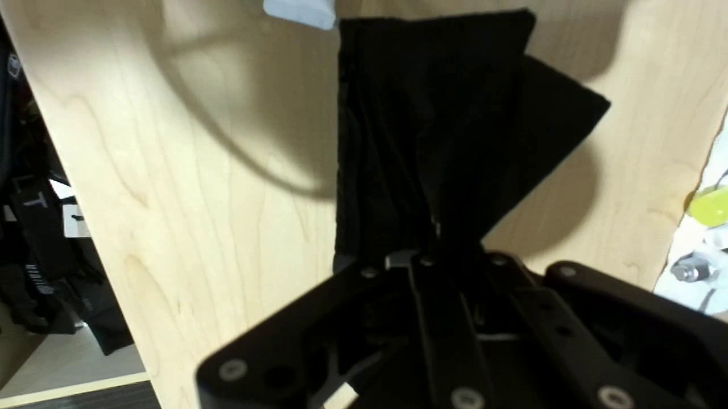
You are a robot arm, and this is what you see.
[request] Distance of pixel (647, 220) from the lens? Use mm.
[reply] 296
[request] Distance of pixel (247, 237) from the lens? Use mm.
[reply] 225
[request] Distance of pixel (45, 39) from the lens? Use mm.
[reply] 162
[request] Distance of pixel (44, 318) from the lens? Use mm.
[reply] 423
